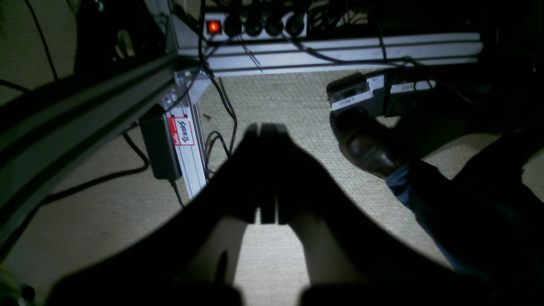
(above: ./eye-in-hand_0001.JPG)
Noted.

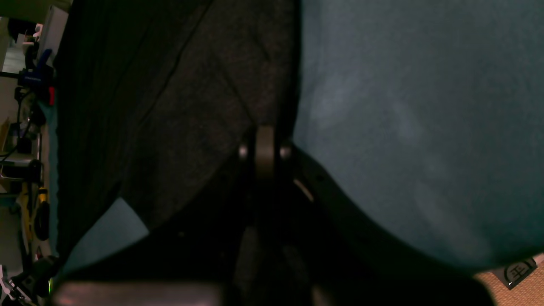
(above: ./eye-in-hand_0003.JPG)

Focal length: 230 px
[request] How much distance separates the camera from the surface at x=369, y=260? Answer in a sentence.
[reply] The photo places the surface at x=369, y=260 at a depth of 50 mm.
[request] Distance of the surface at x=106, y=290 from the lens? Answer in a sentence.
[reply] The estimated depth of the surface at x=106, y=290 from the camera is 37 mm.
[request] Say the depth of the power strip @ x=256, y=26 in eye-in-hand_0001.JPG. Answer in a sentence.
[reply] In camera coordinates, the power strip @ x=256, y=26 in eye-in-hand_0001.JPG has a depth of 517 mm.
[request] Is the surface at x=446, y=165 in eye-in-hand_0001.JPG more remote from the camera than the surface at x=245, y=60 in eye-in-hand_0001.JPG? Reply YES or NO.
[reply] YES
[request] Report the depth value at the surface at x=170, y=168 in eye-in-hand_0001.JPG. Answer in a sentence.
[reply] The camera is separated from the surface at x=170, y=168 in eye-in-hand_0001.JPG by 683 mm.
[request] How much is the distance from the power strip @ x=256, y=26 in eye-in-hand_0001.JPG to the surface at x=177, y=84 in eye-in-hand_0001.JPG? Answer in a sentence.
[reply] The surface at x=177, y=84 in eye-in-hand_0001.JPG lies at a distance from the power strip @ x=256, y=26 in eye-in-hand_0001.JPG of about 216 mm.
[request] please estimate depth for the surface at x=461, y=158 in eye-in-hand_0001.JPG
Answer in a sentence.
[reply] The surface at x=461, y=158 in eye-in-hand_0001.JPG sits 703 mm from the camera.
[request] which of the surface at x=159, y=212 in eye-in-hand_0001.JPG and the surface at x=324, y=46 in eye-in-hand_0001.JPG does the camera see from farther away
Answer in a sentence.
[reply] Between the surface at x=324, y=46 in eye-in-hand_0001.JPG and the surface at x=159, y=212 in eye-in-hand_0001.JPG, the one that lies farther from the camera is the surface at x=159, y=212 in eye-in-hand_0001.JPG.
